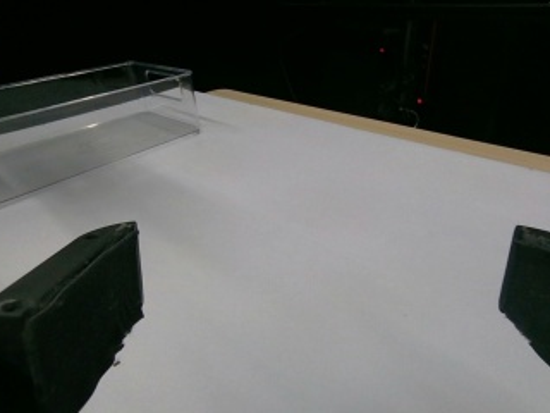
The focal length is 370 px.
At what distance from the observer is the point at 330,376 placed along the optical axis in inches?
7.29

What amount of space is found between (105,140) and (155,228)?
0.524 feet

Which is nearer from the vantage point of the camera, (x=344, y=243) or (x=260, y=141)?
(x=344, y=243)

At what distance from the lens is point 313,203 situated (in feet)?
1.07

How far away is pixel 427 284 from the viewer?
0.766 feet

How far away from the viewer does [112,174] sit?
1.334 ft

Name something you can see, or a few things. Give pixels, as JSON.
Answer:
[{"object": "clear tray", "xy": [66, 121]}]

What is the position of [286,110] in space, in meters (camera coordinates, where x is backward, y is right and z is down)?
(-0.579, 0.018, -0.148)

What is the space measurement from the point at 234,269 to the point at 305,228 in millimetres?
69

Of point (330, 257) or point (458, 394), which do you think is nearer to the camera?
point (458, 394)

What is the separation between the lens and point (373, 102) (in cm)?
147.1

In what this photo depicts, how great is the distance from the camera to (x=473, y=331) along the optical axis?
201 millimetres

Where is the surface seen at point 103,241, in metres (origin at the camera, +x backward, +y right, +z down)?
(-0.075, -0.034, 0.007)

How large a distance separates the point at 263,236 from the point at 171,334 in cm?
10.4

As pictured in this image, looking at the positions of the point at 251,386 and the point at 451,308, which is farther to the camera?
the point at 451,308

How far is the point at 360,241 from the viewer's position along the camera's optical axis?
276mm

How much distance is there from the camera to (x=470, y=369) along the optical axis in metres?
0.18

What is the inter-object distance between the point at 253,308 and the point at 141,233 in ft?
0.42
